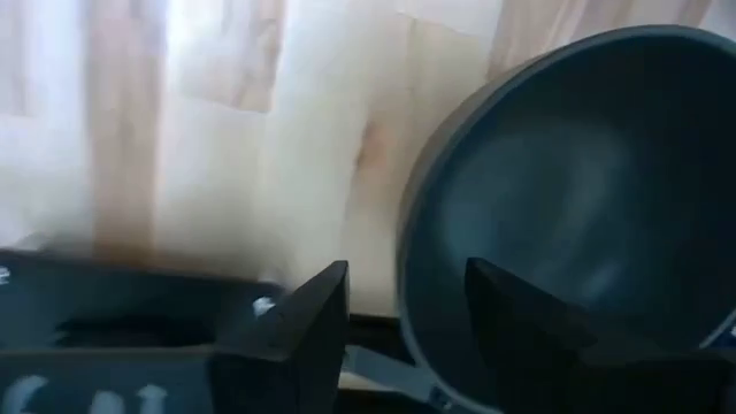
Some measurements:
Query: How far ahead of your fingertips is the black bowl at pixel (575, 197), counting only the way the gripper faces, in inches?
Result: About 3.6 in, forward only.
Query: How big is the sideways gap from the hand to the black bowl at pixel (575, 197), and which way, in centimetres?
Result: Roughly 9.8 cm right for the black bowl at pixel (575, 197).
